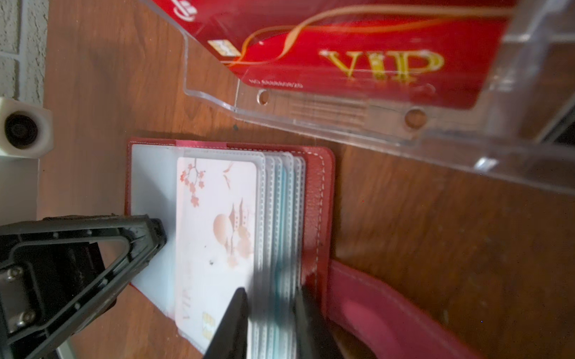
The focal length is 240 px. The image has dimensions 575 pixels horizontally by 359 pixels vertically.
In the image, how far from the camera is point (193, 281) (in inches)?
4.50

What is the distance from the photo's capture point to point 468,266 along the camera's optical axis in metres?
0.075

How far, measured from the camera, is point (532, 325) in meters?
0.069

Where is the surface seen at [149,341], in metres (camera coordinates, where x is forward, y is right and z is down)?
(0.178, -0.103, 0.113)

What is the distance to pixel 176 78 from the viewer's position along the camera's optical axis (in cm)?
14.6

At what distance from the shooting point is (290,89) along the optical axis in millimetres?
99

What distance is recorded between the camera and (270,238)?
0.293ft

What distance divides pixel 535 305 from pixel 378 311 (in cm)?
3.9

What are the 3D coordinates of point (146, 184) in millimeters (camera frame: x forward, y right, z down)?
(154, -94, 3)

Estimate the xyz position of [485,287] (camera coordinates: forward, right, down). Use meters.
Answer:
(0.074, 0.056, 0.029)

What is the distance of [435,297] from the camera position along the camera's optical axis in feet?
0.264

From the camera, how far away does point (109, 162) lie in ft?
0.676

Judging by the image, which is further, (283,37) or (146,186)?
(146,186)

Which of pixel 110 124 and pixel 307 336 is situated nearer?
pixel 307 336

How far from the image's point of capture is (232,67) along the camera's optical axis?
95 millimetres

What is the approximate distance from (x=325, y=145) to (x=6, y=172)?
0.613 feet

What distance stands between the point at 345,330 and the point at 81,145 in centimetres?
29.9

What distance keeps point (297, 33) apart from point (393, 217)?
0.208 feet

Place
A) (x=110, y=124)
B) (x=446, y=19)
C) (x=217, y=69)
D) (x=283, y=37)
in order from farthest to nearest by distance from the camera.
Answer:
(x=110, y=124), (x=217, y=69), (x=283, y=37), (x=446, y=19)

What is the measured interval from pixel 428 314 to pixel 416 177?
4.1 centimetres

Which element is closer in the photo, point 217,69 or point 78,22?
point 217,69

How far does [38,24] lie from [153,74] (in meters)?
0.394

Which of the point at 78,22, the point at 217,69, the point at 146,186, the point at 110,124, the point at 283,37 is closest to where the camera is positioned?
the point at 283,37
